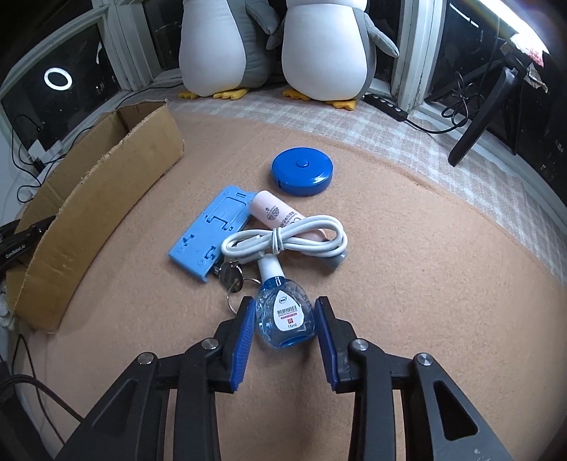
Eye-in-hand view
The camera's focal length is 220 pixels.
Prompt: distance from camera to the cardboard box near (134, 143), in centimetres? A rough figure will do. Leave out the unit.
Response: 14

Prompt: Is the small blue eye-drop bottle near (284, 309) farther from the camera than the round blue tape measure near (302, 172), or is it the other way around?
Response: round blue tape measure

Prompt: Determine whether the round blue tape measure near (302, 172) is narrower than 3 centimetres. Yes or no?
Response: No.

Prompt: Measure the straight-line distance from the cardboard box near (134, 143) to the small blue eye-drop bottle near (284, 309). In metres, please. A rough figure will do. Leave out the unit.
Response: 0.18

